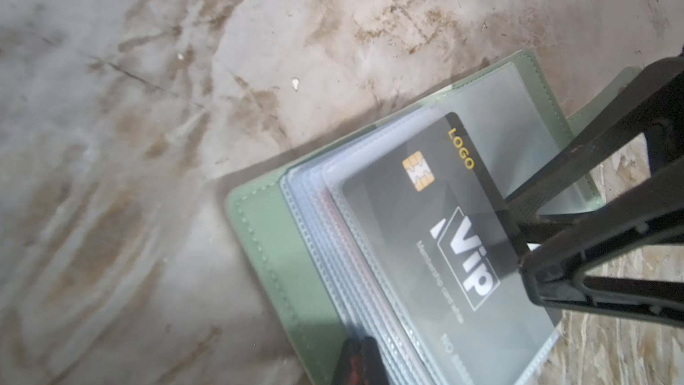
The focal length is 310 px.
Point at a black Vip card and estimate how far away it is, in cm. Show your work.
Pixel: (423, 199)
Endpoints: (395, 149), (519, 375)
Size in the image = √((519 - 395)² + (375 - 149)²) = 258 px
Actual size ≈ 8.4 cm
Depth = focal length × actual size / size in the image = 310 × 8.4 / 258 = 10.1 cm
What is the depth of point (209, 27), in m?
0.101
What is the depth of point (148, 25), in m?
0.094
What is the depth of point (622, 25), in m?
0.210
